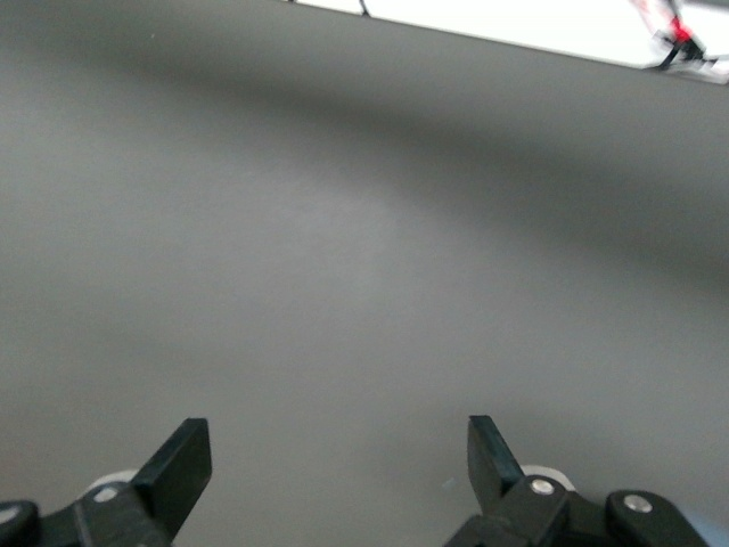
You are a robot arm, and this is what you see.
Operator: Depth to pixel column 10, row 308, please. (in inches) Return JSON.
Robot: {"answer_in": 21.8}
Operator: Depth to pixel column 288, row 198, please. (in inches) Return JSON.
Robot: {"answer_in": 19.8}
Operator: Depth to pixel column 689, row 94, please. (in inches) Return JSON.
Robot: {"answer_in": 17.4}
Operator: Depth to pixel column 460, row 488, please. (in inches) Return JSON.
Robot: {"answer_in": 18.1}
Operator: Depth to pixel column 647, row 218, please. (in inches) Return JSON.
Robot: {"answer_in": 17.5}
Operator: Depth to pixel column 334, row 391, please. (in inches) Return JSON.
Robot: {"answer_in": 19.1}
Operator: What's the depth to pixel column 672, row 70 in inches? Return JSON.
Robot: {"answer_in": 17.5}
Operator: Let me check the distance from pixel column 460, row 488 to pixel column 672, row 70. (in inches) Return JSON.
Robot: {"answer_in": 18.9}
